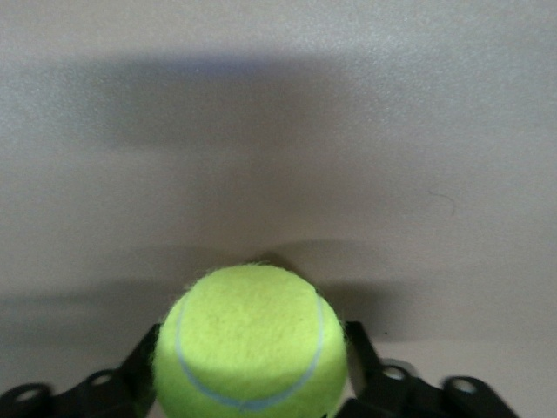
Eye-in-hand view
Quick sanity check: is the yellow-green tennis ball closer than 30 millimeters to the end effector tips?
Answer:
no
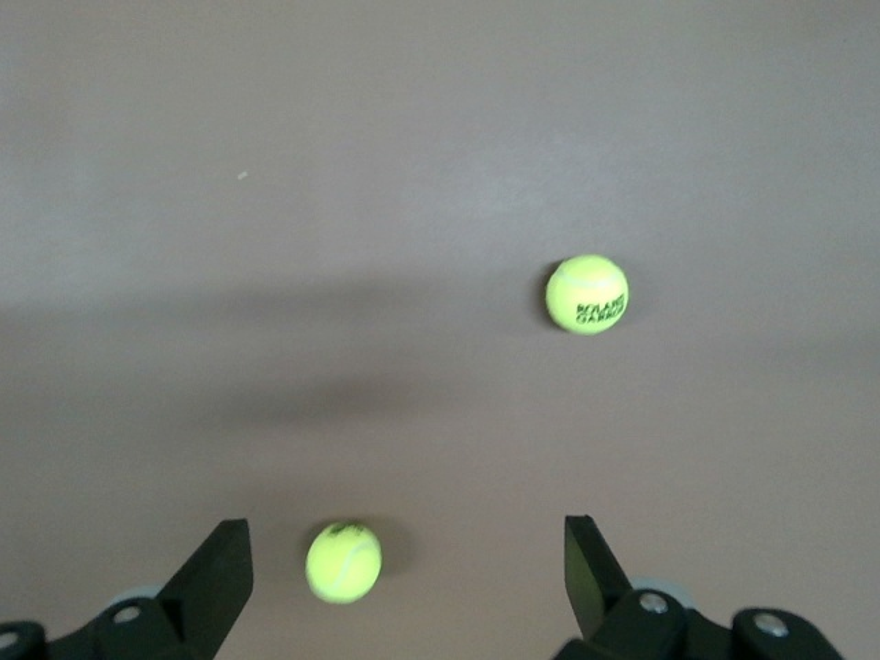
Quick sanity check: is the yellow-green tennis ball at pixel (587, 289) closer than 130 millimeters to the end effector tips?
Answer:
no
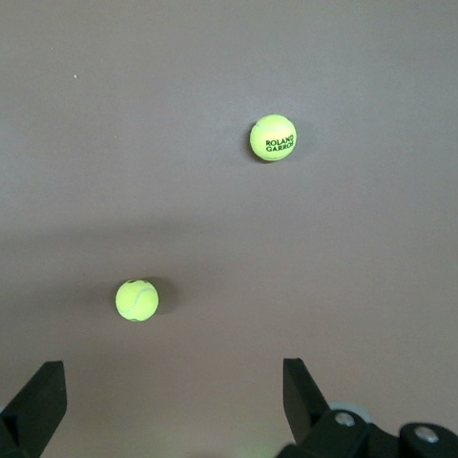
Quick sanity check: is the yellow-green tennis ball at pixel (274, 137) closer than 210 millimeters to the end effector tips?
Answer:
no
